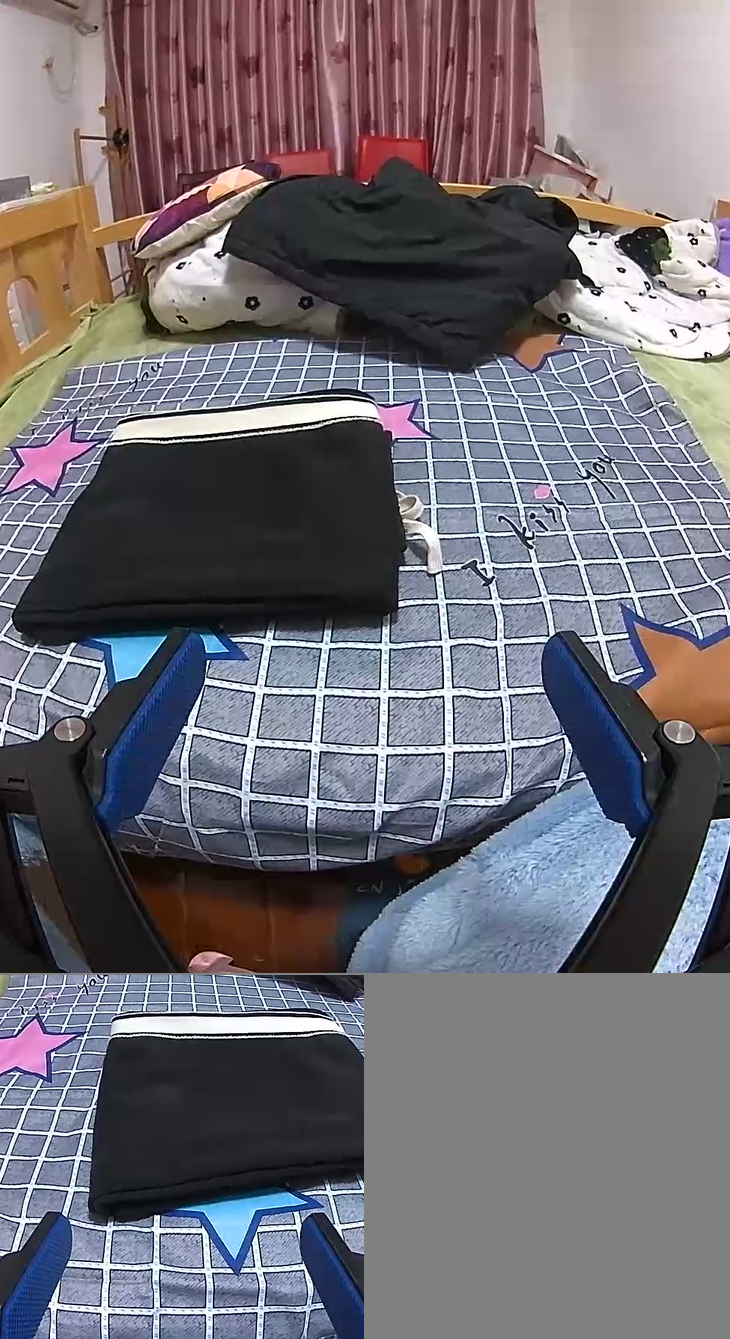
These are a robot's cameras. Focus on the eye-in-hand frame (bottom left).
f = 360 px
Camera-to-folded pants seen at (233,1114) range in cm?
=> 36.5 centimeters
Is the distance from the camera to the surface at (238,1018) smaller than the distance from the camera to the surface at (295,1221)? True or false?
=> false
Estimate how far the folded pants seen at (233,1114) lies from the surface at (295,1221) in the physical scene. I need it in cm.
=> 12.4 centimeters
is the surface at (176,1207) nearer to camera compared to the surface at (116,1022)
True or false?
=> true
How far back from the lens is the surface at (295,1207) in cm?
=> 33.3 centimeters
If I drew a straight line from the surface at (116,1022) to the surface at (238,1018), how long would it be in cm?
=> 16.7 centimeters
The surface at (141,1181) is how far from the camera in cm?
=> 31.3 centimeters
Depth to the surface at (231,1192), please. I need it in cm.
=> 34.4 centimeters
